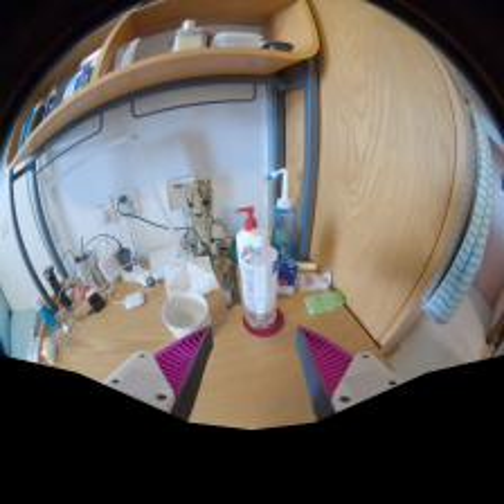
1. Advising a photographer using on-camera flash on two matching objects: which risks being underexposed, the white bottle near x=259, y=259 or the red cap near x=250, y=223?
The red cap
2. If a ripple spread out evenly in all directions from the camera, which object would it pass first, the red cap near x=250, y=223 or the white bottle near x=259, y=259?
The white bottle
